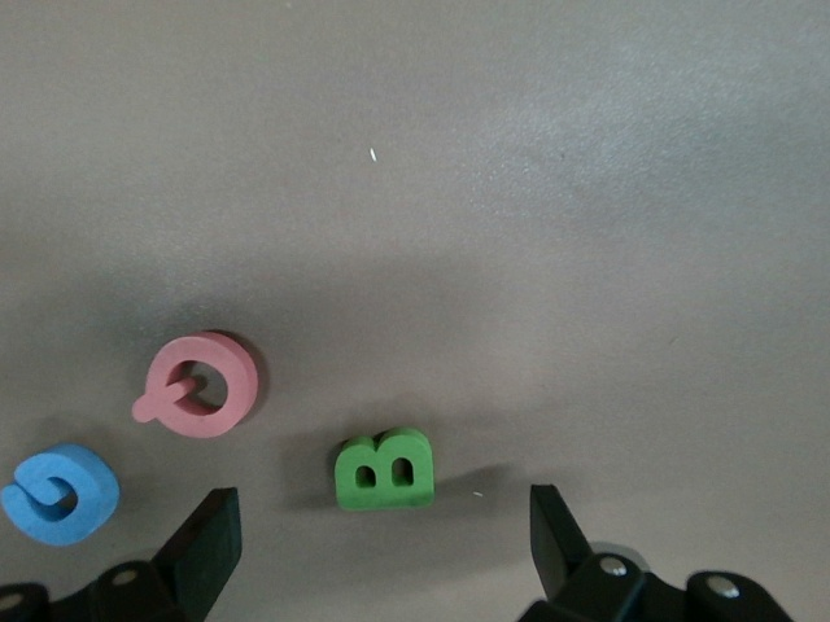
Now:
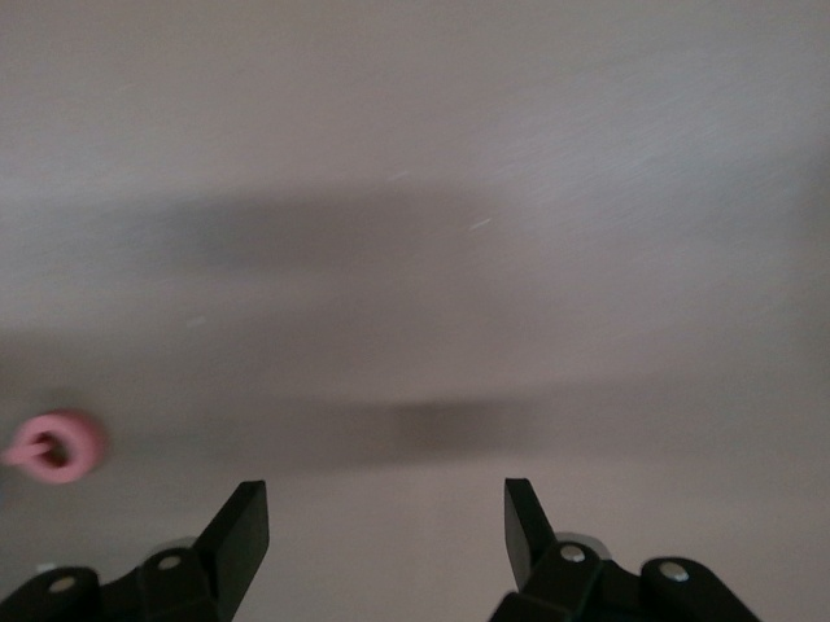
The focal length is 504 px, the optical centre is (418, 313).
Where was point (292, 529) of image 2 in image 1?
[549, 435]
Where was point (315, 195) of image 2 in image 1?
out of view
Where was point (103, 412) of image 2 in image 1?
[259, 322]
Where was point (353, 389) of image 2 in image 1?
[612, 202]
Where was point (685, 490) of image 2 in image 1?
out of view
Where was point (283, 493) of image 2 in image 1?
[530, 383]
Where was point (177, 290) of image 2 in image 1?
[345, 113]
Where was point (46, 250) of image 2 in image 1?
[152, 96]
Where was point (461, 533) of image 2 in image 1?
[786, 385]
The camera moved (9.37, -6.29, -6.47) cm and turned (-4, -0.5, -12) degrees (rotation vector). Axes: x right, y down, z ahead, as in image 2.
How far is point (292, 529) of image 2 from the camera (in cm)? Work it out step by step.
Match in image 1: (549, 435)
Lens distortion: small
Corrected for the turn = (549, 435) rotated by (4, 0.5, 12) degrees = (527, 423)
Shift in x = 527 − 292 = 235 px
Pixels from centre = 527 − 418 = 109 px
Depth = (focal length × move right − pixels from centre × move ahead) / shift = (504 × 9.37 − 109 × (-6.47)) / 235 = (4722.48 − (-705.23)) / 235 = 5427.71 / 235 = 23.1 cm
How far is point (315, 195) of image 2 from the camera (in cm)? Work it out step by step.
Match in image 1: out of view, so can't triangulate
Depth ≈ 19.6 cm
